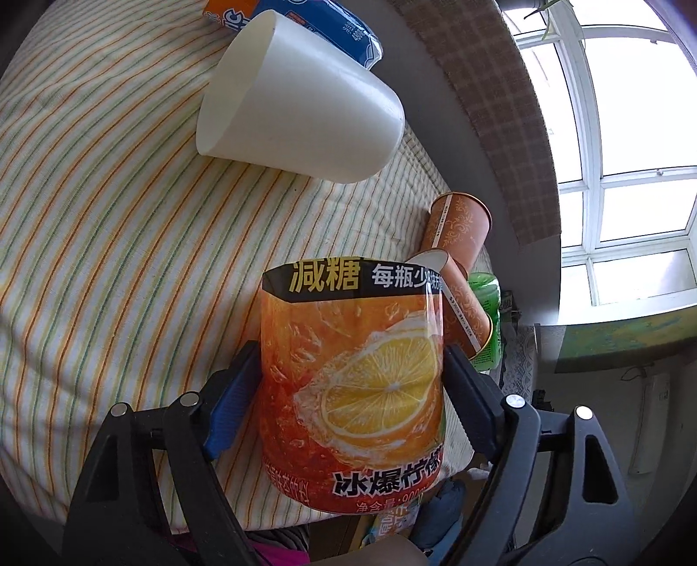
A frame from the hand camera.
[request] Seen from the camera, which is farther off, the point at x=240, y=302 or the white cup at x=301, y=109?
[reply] The point at x=240, y=302.
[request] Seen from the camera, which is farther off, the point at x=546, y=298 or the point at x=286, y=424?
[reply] The point at x=546, y=298.
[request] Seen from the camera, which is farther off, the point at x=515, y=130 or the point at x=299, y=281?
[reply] The point at x=515, y=130.
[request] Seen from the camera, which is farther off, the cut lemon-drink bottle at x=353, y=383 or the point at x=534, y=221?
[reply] The point at x=534, y=221.
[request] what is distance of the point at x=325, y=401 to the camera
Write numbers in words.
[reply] Seventy-nine millimetres.
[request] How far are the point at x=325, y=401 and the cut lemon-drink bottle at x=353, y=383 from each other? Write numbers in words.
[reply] Eleven millimetres.
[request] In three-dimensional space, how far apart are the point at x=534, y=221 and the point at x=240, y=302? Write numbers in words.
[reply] Six hundred eighteen millimetres.
